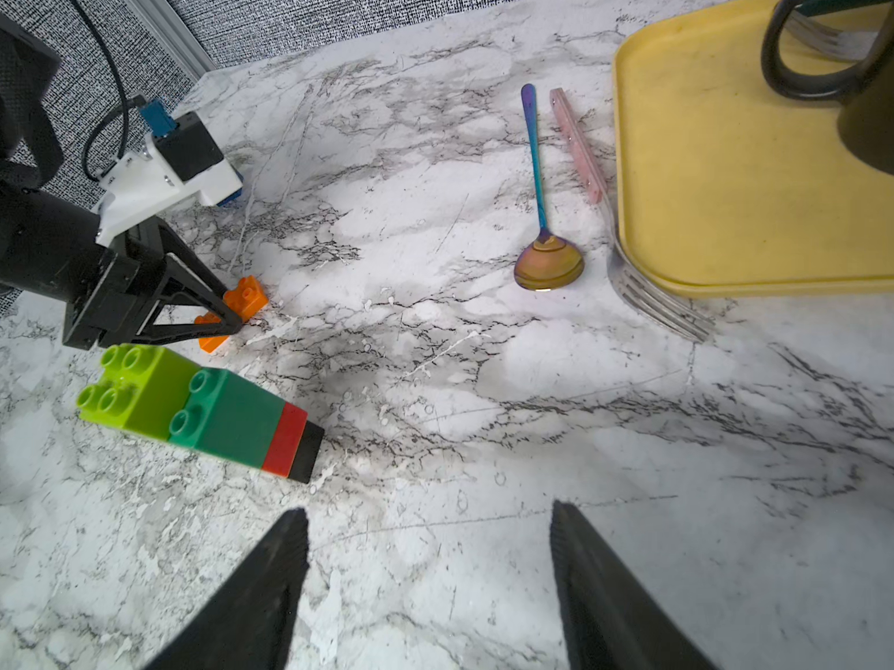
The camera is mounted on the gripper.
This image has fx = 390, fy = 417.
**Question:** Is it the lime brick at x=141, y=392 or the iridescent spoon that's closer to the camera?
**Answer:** the lime brick

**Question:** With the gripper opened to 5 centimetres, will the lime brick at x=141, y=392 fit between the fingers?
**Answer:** yes

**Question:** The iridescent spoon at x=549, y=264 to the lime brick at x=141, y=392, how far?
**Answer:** 20.5 centimetres

